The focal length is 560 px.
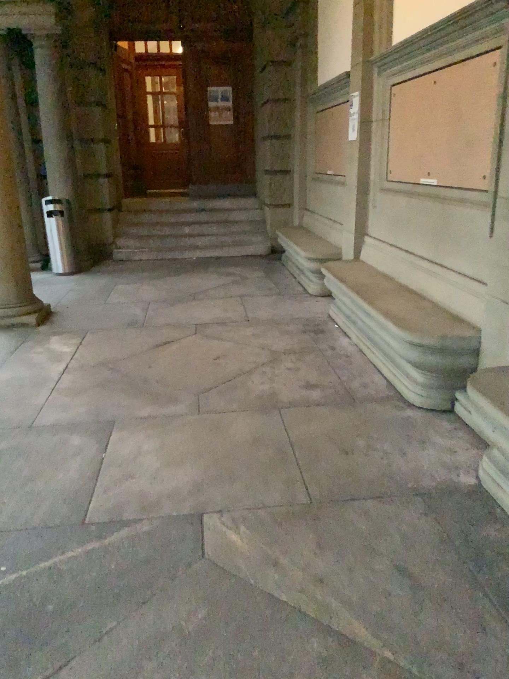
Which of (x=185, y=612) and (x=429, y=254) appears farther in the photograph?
(x=429, y=254)

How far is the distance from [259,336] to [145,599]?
297cm

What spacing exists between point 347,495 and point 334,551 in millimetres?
388

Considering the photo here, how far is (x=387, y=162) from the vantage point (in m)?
4.85

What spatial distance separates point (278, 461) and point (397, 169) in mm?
2843

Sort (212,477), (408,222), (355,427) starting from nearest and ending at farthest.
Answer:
(212,477), (355,427), (408,222)

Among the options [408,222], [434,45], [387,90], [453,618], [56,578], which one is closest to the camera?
[453,618]

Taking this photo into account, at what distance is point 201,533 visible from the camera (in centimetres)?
232

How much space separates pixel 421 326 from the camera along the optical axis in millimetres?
3391

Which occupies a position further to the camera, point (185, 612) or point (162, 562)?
point (162, 562)

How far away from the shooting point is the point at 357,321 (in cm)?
442

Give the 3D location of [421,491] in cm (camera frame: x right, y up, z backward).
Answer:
(76, -72, -255)

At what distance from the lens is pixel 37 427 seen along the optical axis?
329 cm

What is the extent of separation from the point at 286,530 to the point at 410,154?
10.3ft

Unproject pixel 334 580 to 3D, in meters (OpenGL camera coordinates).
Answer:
(0.29, -0.90, -2.04)

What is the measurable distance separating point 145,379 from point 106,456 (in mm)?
1055

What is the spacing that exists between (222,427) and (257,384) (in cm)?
65

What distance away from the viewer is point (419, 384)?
339cm

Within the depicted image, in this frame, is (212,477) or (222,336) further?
(222,336)

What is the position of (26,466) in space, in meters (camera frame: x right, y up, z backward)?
(-1.15, -0.68, -2.86)

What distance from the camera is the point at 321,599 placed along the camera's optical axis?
1955 mm

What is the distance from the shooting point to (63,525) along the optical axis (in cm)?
239

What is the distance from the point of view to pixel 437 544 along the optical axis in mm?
2209
